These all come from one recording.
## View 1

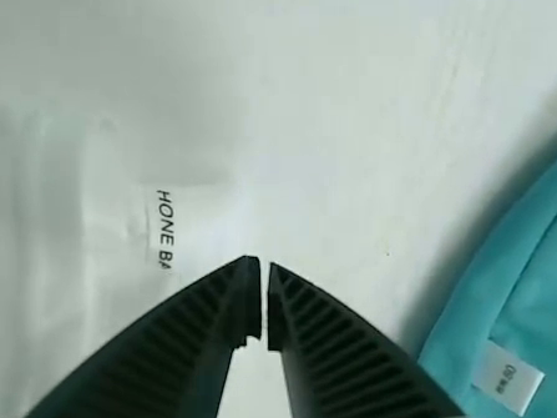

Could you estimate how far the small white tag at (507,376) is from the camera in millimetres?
148 mm
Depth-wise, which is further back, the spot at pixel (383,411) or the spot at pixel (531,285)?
the spot at pixel (531,285)
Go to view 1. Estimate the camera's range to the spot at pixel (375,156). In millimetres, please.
155 mm
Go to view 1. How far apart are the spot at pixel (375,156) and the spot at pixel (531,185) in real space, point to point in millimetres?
45 mm
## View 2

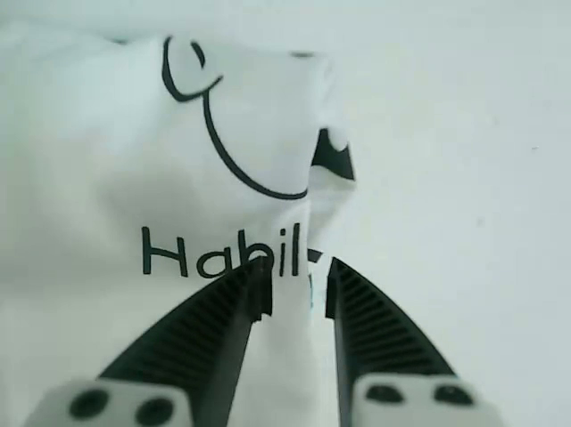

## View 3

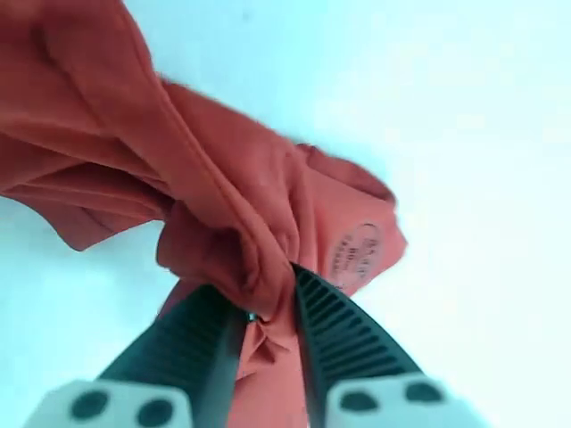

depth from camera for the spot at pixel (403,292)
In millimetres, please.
207 mm
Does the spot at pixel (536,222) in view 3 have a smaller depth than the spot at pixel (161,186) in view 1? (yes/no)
no
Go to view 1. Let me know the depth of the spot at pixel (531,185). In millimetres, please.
157 mm
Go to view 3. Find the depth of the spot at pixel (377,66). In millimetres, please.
171 mm
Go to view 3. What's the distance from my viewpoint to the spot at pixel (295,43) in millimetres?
162 mm
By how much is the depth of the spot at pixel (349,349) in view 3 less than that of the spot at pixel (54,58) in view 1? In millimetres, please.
53 mm
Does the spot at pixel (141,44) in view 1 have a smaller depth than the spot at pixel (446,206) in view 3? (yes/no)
yes
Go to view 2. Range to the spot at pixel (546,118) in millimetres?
199 mm
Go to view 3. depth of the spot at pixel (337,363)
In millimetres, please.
90 mm
